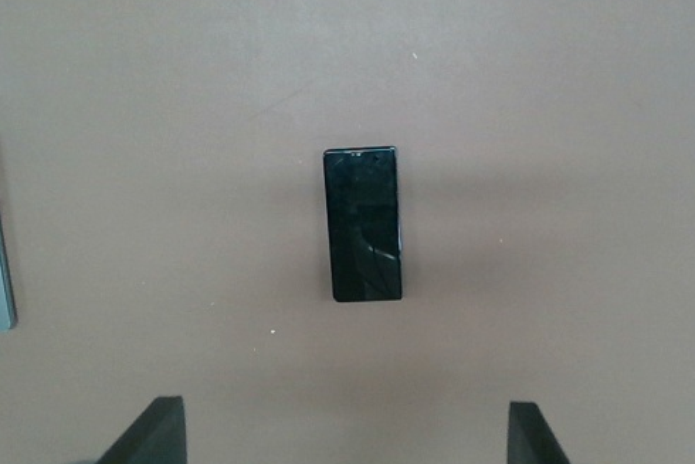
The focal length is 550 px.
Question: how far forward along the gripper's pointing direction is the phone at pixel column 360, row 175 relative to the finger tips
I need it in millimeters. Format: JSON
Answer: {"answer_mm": 383}

